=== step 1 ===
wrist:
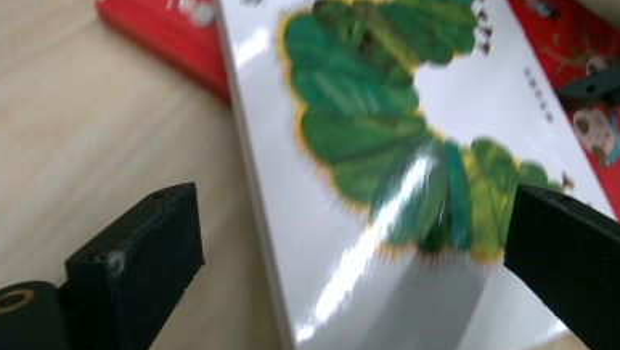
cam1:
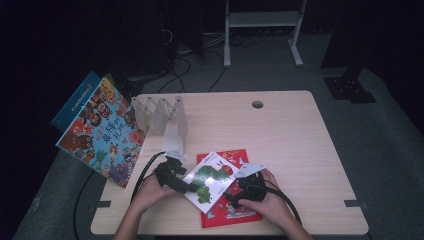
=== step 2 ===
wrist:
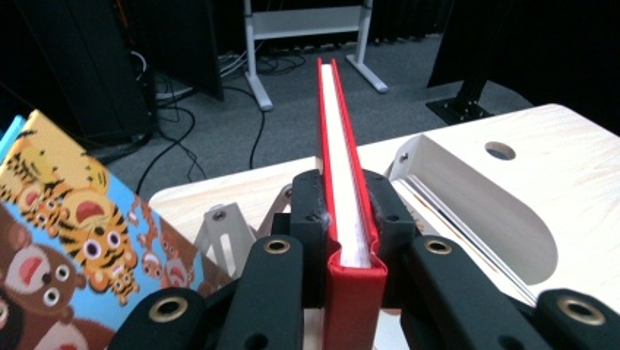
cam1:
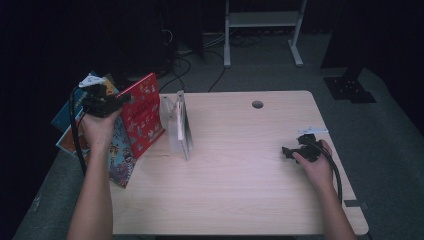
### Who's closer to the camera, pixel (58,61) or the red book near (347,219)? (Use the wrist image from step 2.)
The nearer one is the red book near (347,219).

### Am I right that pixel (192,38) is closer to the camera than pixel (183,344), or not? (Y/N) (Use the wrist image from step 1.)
N

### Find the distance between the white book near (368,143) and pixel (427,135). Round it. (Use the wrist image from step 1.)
Close to 2 centimeters.

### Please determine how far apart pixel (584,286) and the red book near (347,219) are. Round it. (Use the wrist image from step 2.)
Somewhere around 43 centimeters.

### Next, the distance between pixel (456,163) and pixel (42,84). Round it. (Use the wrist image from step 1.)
They're about 14 centimeters apart.

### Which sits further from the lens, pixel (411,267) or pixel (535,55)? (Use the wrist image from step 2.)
It's pixel (535,55).

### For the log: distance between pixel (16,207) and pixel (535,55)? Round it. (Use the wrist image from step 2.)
roughly 175 centimeters

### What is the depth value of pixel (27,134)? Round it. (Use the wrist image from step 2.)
It's roughly 13 centimeters from the lens.

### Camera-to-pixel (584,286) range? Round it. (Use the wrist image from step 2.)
It's roughly 36 centimeters from the lens.

